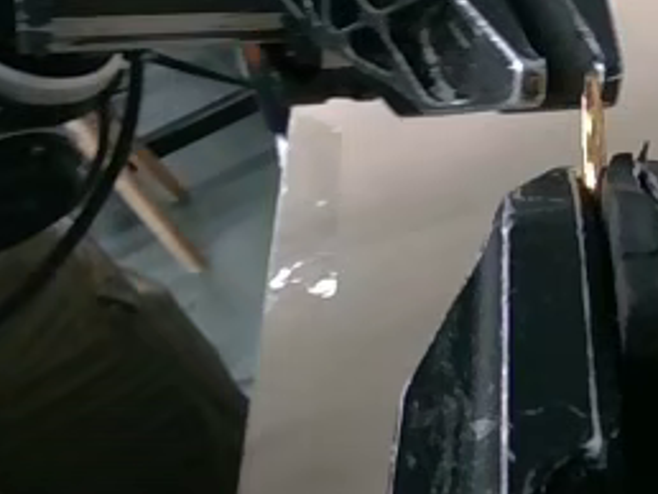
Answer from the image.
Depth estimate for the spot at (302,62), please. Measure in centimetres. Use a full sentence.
Seen from the camera, the spot at (302,62) lies at a depth of 17.4 cm.
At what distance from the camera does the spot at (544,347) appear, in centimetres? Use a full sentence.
The spot at (544,347) appears at a camera distance of 6.7 cm.
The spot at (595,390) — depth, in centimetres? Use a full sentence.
In this image, the depth of the spot at (595,390) is roughly 6.4 cm.
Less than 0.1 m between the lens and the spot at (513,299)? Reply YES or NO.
YES
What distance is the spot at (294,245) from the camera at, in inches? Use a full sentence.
Seen from the camera, the spot at (294,245) lies at a depth of 18.3 in.
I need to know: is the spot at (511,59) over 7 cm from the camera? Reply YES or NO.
YES
